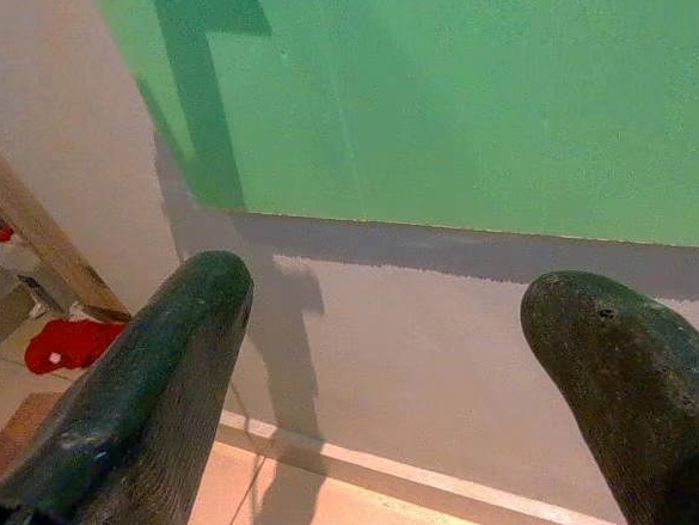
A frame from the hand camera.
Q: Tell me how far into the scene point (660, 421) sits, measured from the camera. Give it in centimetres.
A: 6.4
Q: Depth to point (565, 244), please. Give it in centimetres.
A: 32.5
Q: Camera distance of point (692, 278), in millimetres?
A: 304
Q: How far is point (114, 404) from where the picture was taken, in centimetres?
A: 6.0
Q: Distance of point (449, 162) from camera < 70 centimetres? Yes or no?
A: yes
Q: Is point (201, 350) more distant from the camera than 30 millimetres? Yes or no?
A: yes
